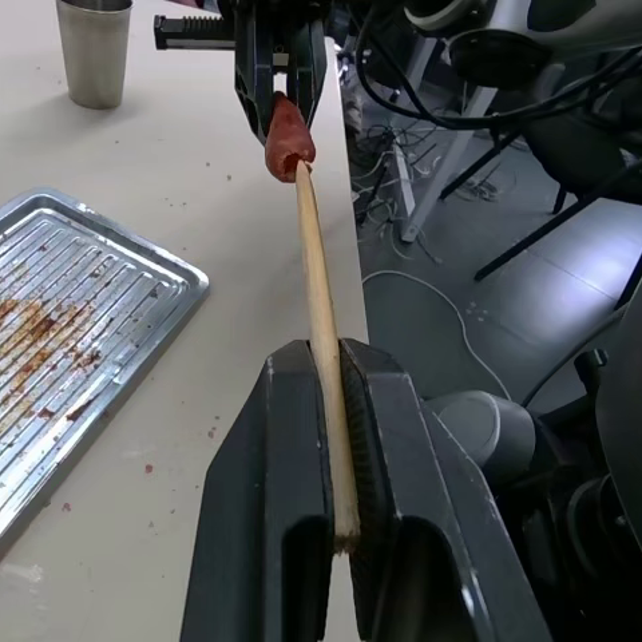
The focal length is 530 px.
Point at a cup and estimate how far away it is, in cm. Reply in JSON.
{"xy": [94, 26], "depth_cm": 40.5}
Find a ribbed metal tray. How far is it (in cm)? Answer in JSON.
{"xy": [2, 347], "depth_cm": 27.0}
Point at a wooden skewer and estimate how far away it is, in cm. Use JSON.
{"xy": [323, 327], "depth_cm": 9.9}
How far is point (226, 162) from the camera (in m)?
0.44
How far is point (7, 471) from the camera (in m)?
0.23
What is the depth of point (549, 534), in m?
0.36
